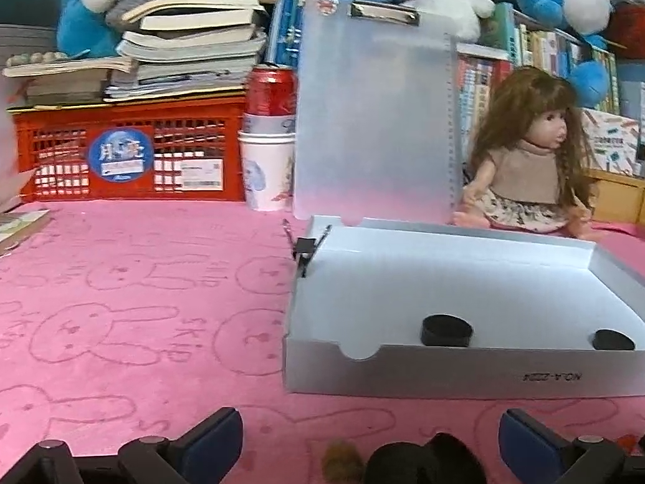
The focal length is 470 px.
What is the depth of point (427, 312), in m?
0.339
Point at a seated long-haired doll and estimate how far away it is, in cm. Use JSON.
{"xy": [530, 183], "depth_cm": 59.0}
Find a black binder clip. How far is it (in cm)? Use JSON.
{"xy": [305, 247], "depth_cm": 34.5}
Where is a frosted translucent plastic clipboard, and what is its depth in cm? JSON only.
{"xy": [377, 67], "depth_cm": 57.0}
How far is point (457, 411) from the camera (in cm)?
24.0
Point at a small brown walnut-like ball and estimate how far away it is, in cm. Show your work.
Position in the image: (343, 467)
Edges: (321, 464), (364, 464)
Apparent span = 364 - 321 = 43 px
True span: about 1.8 cm
Depth = focal length * true span / apparent span = 470 * 1.8 / 43 = 19.7 cm
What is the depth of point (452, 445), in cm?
19.3
